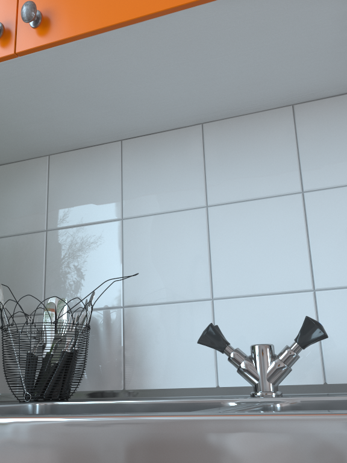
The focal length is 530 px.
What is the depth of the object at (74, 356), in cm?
98.0
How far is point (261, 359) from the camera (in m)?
0.82
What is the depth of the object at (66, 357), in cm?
99.2
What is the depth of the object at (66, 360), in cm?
96.3
